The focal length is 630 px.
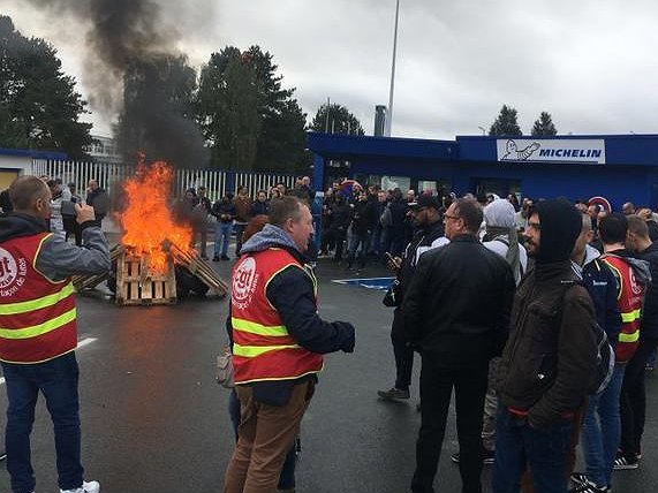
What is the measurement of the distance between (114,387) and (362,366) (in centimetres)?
253

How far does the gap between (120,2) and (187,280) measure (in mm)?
6246

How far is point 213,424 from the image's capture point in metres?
5.14

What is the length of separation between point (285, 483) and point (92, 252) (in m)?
1.81

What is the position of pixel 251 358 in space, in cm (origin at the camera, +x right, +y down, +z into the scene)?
(-39, 58, 325)

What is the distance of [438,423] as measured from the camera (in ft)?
12.4

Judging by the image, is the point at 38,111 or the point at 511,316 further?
the point at 38,111

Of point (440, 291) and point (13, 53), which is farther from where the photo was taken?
point (13, 53)

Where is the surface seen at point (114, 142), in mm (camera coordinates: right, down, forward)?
(-4451, -2171, 13332)

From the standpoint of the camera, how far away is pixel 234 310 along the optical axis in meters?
3.39

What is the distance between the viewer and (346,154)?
856 inches

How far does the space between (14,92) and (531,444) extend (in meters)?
57.9

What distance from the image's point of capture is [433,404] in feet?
12.5

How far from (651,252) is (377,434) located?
2.61 meters

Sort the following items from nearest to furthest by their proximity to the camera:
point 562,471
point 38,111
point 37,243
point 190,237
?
point 562,471, point 37,243, point 190,237, point 38,111

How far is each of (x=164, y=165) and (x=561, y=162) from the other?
12.2 meters

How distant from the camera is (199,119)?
5025cm

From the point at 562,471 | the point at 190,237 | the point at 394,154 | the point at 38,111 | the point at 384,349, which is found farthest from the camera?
the point at 38,111

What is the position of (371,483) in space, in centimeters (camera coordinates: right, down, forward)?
(29, 159, 420)

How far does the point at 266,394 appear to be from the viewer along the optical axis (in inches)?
126

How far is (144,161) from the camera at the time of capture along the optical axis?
12281 millimetres

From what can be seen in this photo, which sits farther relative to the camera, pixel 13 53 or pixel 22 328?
pixel 13 53

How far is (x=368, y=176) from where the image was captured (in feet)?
73.0
